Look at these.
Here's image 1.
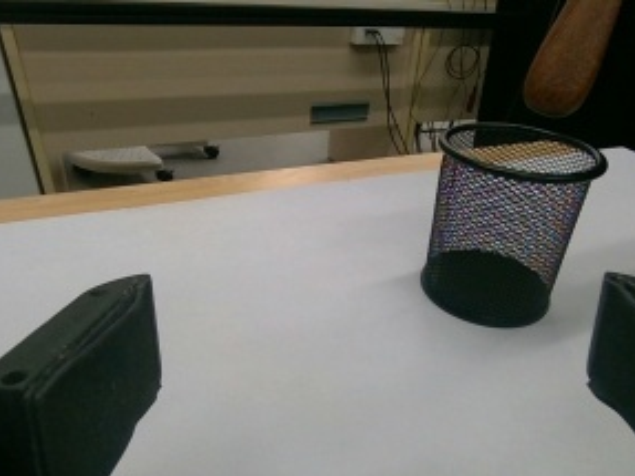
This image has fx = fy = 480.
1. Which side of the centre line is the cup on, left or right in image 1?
Right
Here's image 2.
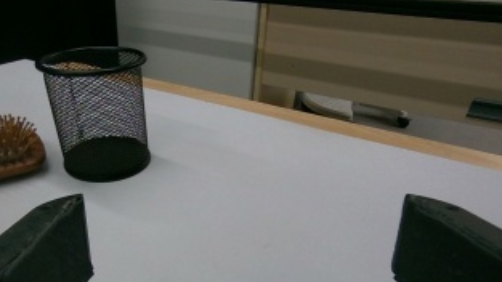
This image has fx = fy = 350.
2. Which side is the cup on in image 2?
Left
